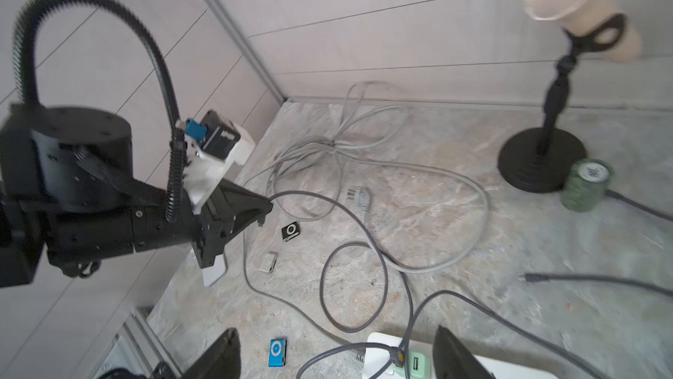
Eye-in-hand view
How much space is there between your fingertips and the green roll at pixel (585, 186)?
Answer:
40.7 cm
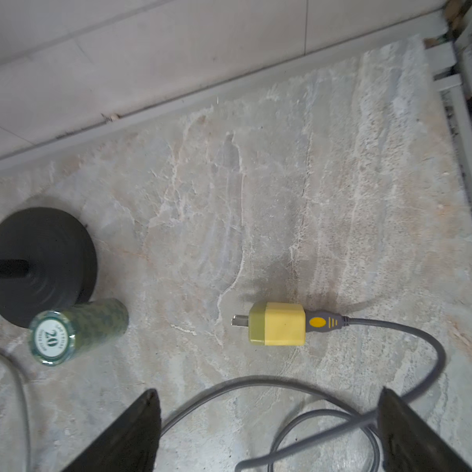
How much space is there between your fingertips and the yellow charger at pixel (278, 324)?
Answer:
11.2 cm
